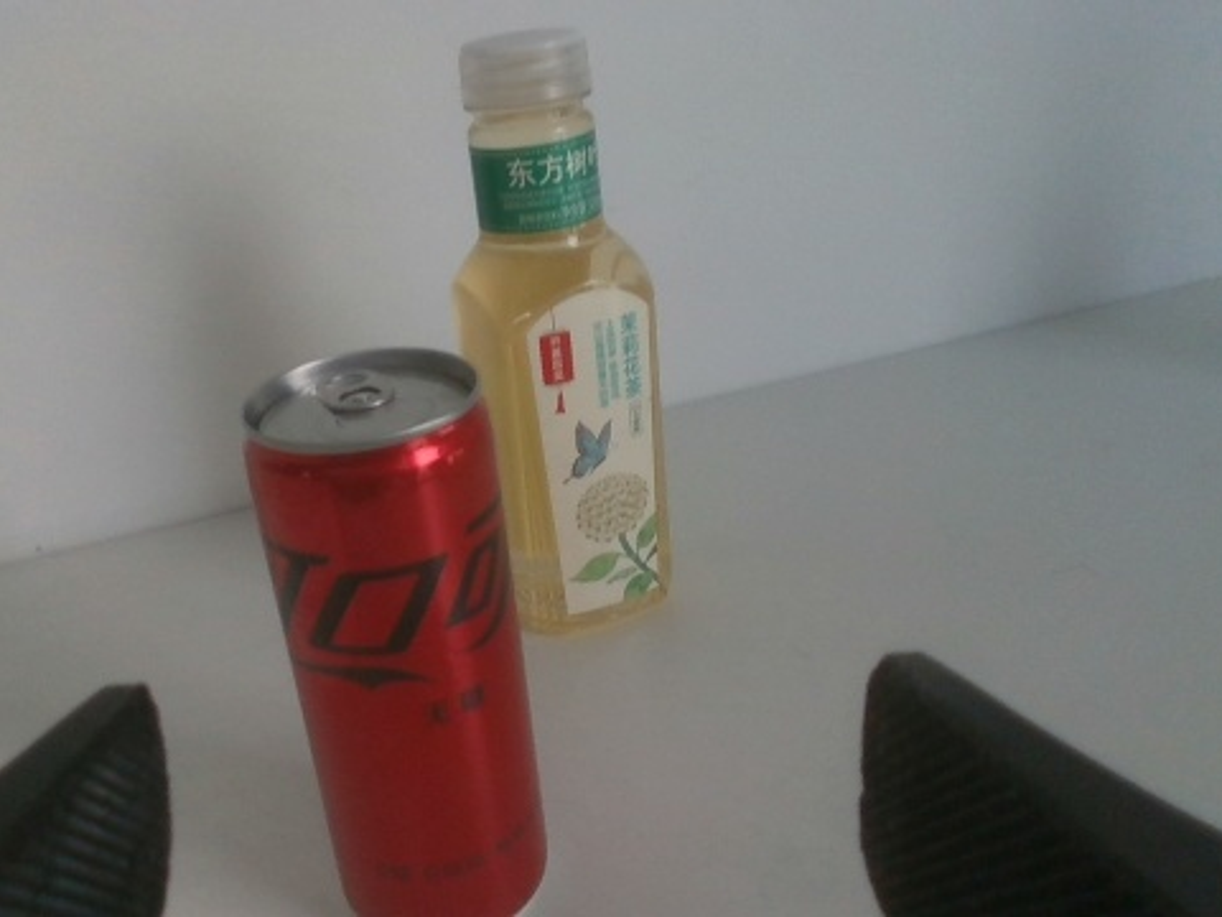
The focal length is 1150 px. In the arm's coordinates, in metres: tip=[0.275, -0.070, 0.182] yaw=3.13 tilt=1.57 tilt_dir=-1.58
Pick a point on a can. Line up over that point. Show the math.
Can: at (372, 480)
Spot straight below the gripper: below the picture
Gap right in the picture ≈ -0.029 m
Gap up in the picture ≈ 0.116 m
Picture right, in the arm's axes = (cos(yaw), sin(yaw)) = (cos(3.13), sin(3.13)) = (-1.000, 0.012)
Picture up, in the arm's axes = (-sin(yaw), cos(yaw)) = (-0.012, -1.000)
Move = gap right · picture right + gap up · picture up = -0.029 · (-1.000, 0.012) + 0.116 · (-0.012, -1.000) = (0.028, -0.116) m
Target = tip + move = (0.275, -0.070) + (0.028, -0.116) = (0.303, -0.186) m
Length of the move = √(0.028² + (-0.116)²) = 0.119 m
Lined up to begin with (within 0.02 m)? 0.119 ≥ 0.02, so no
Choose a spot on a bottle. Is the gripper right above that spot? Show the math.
Bottle: at (553, 289)
Spot straight below the gripper: below the picture
Gap right in the picture ≈ 0.016 m
Gap up in the picture ≈ 0.253 m
Picture right, in the arm's axes = (cos(yaw), sin(yaw)) = (cos(3.13), sin(3.13)) = (-1.000, 0.012)
Picture up, in the arm's axes = (-sin(yaw), cos(yaw)) = (-0.012, -1.000)
Move = gap right · picture right + gap up · picture up = 0.016 · (-1.000, 0.012) + 0.253 · (-0.012, -1.000) = (-0.019, -0.253) m
Target = tip + move = (0.275, -0.070) + (-0.019, -0.253) = (0.256, -0.323) m
Length of the move = √((-0.019)² + (-0.253)²) = 0.254 m
Lined up (within 0.02 m)? 0.254 ≥ 0.02, so no
